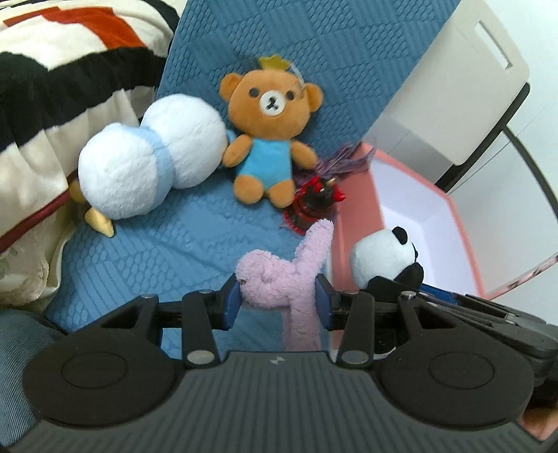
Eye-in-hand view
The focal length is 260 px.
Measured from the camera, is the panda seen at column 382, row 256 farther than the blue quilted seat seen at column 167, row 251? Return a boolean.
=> False
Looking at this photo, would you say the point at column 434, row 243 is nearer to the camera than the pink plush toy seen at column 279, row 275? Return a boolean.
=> False
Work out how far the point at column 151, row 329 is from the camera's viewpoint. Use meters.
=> 0.076 meters
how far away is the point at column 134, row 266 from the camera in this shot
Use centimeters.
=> 28.3 centimeters
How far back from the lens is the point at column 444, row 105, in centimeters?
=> 41.5 centimeters
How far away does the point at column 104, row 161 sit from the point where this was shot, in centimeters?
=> 22.2 centimeters
